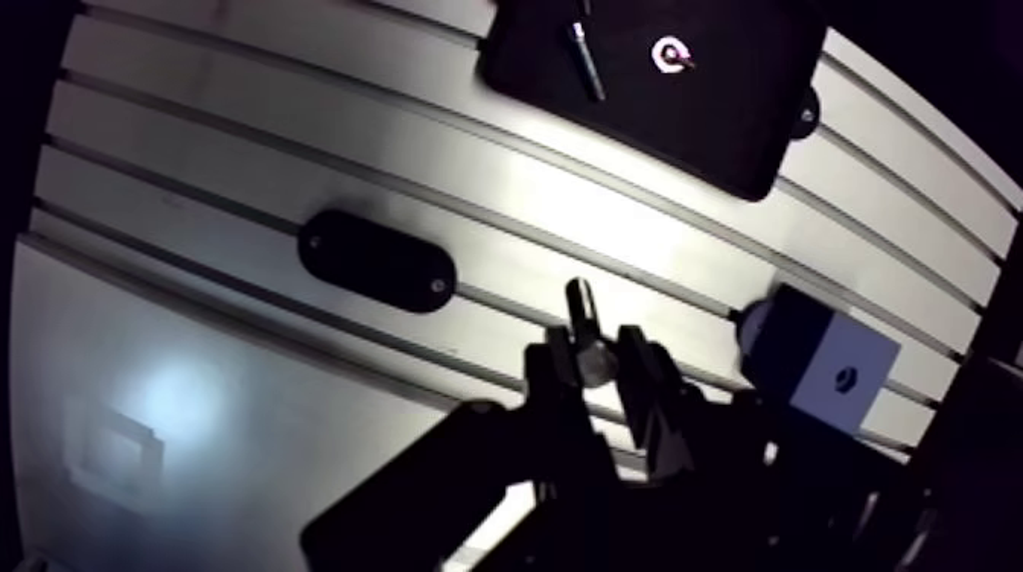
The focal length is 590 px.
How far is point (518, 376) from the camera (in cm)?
39.4
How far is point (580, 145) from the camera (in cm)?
35.2
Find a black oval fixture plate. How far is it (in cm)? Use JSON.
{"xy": [375, 260], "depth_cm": 35.6}
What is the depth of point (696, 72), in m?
0.339
